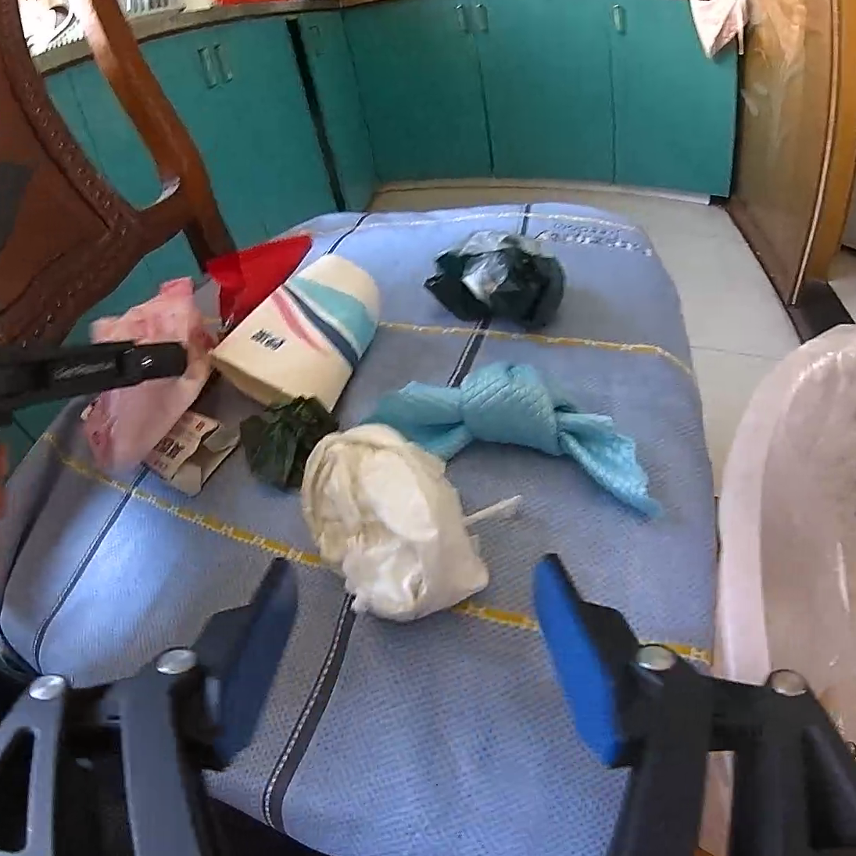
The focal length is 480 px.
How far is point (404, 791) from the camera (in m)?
0.124
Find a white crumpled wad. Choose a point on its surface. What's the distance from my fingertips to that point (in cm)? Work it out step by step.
Where the fingertips would meet: at (423, 577), depth ≈ 12.9 cm
White crumpled wad: at (388, 520), depth ≈ 15.1 cm
Forward = object depth - fingertip depth = 15.1 - 12.9 = 2.2 cm
Right of the fingertips ≈ -1.1 cm
Down from the fingertips ≈ -1.3 cm
Total distance = √(forward² + right² + down²) = √(2.2² + (-1.1)² + (-1.3)²) = 2.8 cm
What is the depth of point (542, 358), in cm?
24.6
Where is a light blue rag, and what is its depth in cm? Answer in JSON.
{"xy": [511, 422], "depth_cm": 18.9}
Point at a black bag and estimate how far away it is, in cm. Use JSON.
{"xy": [496, 277], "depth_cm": 24.7}
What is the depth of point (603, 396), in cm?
22.0
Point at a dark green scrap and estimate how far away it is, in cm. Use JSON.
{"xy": [282, 438], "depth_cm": 21.5}
